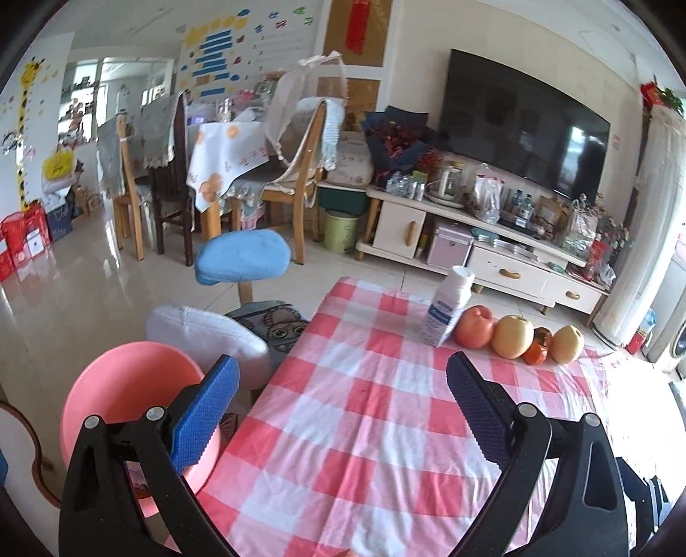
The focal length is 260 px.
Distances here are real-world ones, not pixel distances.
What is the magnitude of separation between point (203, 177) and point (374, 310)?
3.413ft

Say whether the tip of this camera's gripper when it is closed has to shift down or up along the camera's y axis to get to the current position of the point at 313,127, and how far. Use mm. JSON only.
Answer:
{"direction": "up", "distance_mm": 760}

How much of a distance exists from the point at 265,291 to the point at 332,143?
83.7 centimetres

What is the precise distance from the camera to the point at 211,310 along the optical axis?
1.06 meters

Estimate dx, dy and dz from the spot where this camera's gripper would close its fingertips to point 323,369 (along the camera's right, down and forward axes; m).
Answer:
(-0.029, 0.084, 0.221)

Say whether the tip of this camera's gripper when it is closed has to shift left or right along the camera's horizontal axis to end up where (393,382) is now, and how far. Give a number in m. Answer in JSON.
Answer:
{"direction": "right", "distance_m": 0.068}

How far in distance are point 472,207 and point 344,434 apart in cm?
136.3

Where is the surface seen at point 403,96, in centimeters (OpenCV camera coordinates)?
(35.7, -114.1, 129.0)

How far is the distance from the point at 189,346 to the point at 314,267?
114.3 cm

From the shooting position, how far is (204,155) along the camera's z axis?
978 mm

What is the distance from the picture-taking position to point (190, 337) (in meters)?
0.36

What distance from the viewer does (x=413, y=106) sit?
1.30 meters

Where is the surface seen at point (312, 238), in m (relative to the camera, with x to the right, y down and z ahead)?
(-0.217, -0.308, 1.769)

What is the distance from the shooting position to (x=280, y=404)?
0.29 m

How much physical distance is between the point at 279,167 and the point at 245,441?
1340 mm

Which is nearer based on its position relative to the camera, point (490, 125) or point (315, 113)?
point (315, 113)

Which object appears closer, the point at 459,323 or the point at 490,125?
the point at 459,323

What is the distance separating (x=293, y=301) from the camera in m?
1.21

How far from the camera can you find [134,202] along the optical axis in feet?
3.64

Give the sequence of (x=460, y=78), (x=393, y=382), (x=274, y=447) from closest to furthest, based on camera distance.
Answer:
(x=274, y=447) < (x=393, y=382) < (x=460, y=78)

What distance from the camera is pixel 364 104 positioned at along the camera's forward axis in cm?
137.1

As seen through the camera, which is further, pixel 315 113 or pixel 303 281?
pixel 303 281

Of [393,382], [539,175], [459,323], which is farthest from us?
[539,175]

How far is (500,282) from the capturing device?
1364 mm

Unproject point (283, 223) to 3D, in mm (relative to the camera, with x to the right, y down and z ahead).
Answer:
(-457, -445, 1893)

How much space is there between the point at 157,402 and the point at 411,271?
4.906 feet

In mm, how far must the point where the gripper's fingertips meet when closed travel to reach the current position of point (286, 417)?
204
